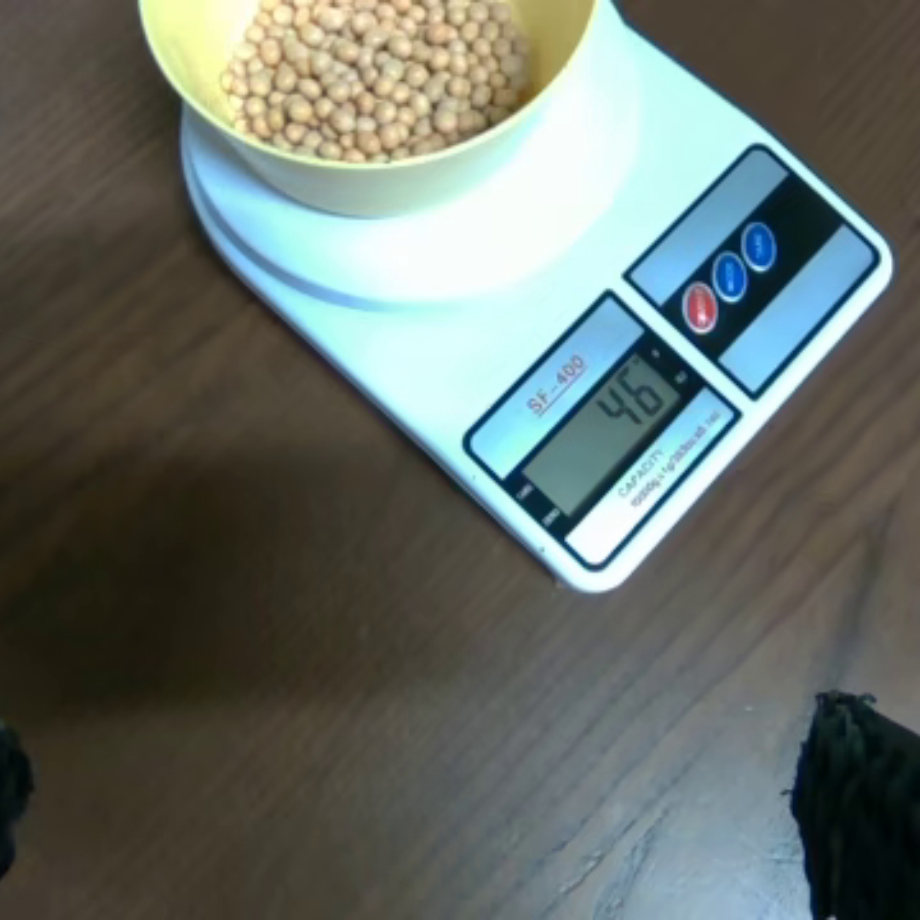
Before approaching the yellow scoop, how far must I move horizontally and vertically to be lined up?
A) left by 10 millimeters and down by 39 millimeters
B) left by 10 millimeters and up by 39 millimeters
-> B
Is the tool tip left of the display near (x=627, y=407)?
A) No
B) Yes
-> B
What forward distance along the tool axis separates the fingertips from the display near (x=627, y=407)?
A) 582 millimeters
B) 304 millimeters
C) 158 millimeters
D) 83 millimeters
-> C
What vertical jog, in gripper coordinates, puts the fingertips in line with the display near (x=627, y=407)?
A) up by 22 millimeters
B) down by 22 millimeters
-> B
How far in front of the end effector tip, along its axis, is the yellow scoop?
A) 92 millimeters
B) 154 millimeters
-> B
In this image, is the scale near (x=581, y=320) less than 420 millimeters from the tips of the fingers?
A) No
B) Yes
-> B
